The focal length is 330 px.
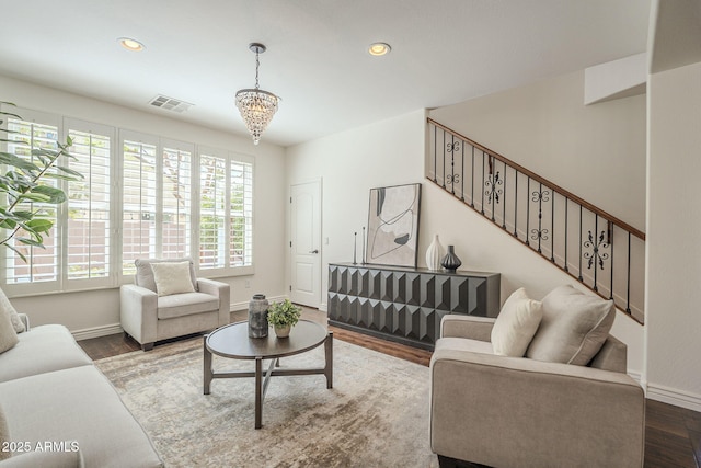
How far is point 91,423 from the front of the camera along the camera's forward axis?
49.7 inches

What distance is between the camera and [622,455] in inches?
54.1

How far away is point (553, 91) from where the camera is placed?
3.56 m

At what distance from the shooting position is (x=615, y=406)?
138 centimetres

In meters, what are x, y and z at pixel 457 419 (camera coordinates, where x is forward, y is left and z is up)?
(1.60, -0.52, -0.91)

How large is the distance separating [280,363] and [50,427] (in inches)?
75.0

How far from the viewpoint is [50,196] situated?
90.6 inches

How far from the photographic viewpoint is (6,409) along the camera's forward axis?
134cm

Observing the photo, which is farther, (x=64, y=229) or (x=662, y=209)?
(x=64, y=229)

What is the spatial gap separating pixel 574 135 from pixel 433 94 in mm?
1553

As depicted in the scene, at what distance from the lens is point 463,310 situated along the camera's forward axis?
325 cm

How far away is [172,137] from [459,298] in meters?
4.19

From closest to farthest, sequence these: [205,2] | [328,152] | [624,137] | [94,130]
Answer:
[205,2]
[624,137]
[94,130]
[328,152]

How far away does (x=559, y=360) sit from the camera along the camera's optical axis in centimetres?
160

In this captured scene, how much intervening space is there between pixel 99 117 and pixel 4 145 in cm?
90

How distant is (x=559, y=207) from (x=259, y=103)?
3.23m

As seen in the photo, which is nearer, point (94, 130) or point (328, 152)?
point (94, 130)

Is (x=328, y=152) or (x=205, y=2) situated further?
(x=328, y=152)

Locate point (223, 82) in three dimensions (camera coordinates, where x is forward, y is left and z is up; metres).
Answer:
(3.39, 1.31, 1.57)

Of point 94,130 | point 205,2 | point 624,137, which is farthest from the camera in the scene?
point 94,130

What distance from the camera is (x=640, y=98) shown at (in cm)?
310

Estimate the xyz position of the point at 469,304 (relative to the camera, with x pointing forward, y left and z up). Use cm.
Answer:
(324, -118, -70)

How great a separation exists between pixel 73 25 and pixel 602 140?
4.78 metres
